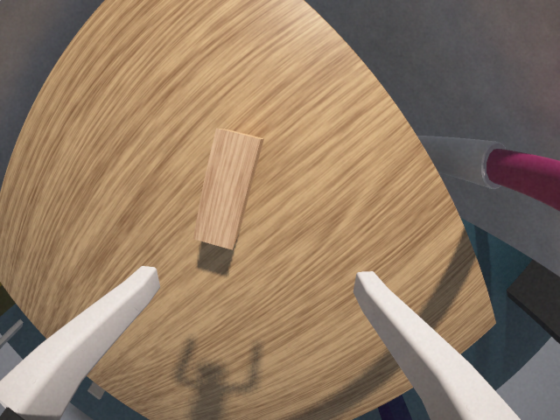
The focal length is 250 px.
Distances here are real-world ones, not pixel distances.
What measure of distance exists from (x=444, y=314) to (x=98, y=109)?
0.802 meters

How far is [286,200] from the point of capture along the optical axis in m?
0.377

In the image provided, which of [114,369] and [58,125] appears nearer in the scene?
[58,125]

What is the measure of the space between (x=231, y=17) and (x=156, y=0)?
0.468 ft

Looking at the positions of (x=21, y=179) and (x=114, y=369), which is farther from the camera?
(x=114, y=369)

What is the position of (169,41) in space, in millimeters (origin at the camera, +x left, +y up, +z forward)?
(170, 258, 302)

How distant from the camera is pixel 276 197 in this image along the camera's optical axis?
375mm

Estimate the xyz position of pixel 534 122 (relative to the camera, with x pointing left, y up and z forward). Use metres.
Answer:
(-0.486, 0.168, 0.286)

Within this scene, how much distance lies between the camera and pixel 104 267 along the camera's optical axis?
410 mm

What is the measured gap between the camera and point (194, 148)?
0.352 meters

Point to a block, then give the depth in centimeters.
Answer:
(227, 187), 28.9 centimeters

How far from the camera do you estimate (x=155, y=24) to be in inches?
11.47

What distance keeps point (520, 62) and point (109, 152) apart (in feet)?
2.350

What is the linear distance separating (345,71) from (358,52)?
569mm

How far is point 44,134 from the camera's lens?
330 mm

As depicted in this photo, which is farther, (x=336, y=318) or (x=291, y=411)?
(x=291, y=411)

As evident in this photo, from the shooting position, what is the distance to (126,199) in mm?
372

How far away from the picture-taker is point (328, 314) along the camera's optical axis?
440 mm
